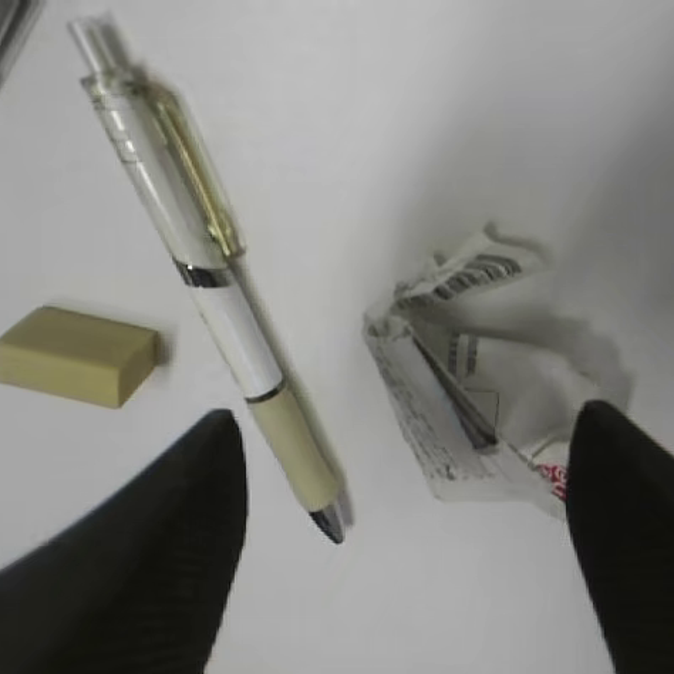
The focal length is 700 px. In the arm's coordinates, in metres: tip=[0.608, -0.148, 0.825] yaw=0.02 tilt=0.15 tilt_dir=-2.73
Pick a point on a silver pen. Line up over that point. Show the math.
Silver pen: pixel (142, 117)
Going straight down, the gripper lands at: (421, 390)
Error right in the image ≈ -0.064 m
Error up in the image ≈ 0.046 m
Image right, in the arm's axes = (cos(yaw), sin(yaw)) = (cos(0.02), sin(0.02)) = (1.000, 0.020)
Image up, in the arm's axes = (-sin(yaw), cos(yaw)) = (-0.020, 1.000)
Move = error right * image right + error up * image up = -0.064 * (1.000, 0.020) + 0.046 * (-0.020, 1.000) = (-0.065, 0.045) m
New position = tip + move = (0.608, -0.148) + (-0.065, 0.045) = (0.543, -0.103) m
Distance to move = sqrt((-0.065)^2 + 0.045^2) = 0.079 m
Lined up to begin with (within 0.02 m)? 0.079 >= 0.02, so no
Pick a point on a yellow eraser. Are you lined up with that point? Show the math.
Yellow eraser: pixel (78, 356)
Going straight down, the gripper lands at: (421, 390)
Error right in the image ≈ -0.085 m
Error up in the image ≈ -0.009 m, after correcting for the viewing angle (in raw pixels, the point is above the landing spot)
Image right, in the arm's axes = (cos(yaw), sin(yaw)) = (cos(0.02), sin(0.02)) = (1.000, 0.020)
Image up, in the arm's axes = (-sin(yaw), cos(yaw)) = (-0.020, 1.000)
Move = error right * image right + error up * image up = -0.085 * (1.000, 0.020) + (-0.009) * (-0.020, 1.000) = (-0.085, -0.011) m
New position = tip + move = (0.608, -0.148) + (-0.085, -0.011) = (0.523, -0.159) m
Distance to move = sqrt((-0.085)^2 + (-0.011)^2) = 0.086 m
Lined up (within 0.02 m)? 0.086 >= 0.02, so no
